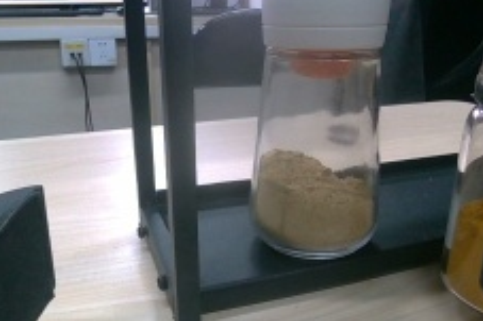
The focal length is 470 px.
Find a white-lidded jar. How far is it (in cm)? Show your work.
Location: (318, 130)
Edge pixels: (259, 103), (376, 110)
Size in pixels = √((376 − 259)² + (110 − 103)²) = 117 px
True size ≈ 5.4 cm
Depth = focal length × true size / size in pixels = 470 × 5.4 / 117 = 21.7 cm
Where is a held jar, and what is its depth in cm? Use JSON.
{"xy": [471, 245], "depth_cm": 19.5}
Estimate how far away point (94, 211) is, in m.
0.312
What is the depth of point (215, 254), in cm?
24.3
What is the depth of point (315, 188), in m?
0.215
